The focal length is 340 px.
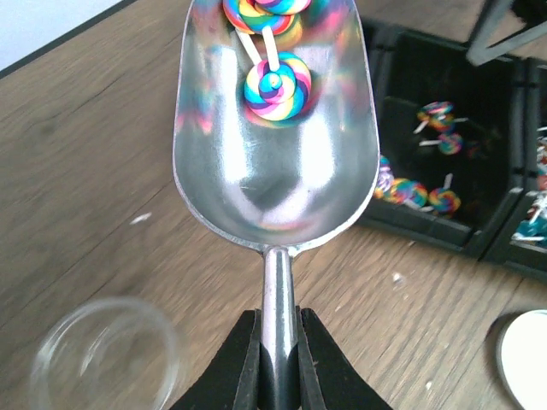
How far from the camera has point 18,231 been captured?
29.2 centimetres

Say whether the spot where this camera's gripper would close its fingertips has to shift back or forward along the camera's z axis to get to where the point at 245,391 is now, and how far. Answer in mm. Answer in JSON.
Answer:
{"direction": "back", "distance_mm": 38}

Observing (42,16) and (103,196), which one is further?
(42,16)

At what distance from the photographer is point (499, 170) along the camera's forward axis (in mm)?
261

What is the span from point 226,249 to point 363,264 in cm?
12.1

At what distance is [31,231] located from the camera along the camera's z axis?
0.292 metres

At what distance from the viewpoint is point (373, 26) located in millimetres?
299

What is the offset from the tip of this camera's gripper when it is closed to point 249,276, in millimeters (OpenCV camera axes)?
(-24, 23, 190)

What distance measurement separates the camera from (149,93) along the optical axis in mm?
359

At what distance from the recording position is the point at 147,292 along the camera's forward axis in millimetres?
276

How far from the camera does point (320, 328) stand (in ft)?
0.257

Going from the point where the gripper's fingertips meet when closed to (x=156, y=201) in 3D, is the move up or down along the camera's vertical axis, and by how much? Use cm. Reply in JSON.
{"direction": "up", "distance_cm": 4.1}

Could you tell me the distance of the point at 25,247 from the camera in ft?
0.941

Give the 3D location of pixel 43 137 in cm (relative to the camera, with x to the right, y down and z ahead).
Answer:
(-23.5, -7.1, 33.2)

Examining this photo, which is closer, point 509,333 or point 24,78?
point 509,333

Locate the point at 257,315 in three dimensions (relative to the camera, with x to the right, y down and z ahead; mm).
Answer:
(-5, 28, 86)

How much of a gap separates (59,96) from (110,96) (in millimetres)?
54

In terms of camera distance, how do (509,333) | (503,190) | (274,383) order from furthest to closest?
(509,333)
(503,190)
(274,383)

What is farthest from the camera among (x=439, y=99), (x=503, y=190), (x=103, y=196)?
(x=439, y=99)

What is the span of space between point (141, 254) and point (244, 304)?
0.326 feet

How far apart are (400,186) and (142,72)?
0.991 ft

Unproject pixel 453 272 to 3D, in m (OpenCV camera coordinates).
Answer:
(0.156, 0.057, 0.294)

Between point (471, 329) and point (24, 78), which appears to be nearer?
point (471, 329)

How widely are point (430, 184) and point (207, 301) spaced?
0.235 meters

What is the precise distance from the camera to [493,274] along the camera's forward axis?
29.4 centimetres

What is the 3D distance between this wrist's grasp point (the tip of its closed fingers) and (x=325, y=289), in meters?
0.195

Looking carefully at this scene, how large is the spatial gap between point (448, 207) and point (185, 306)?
0.245 m
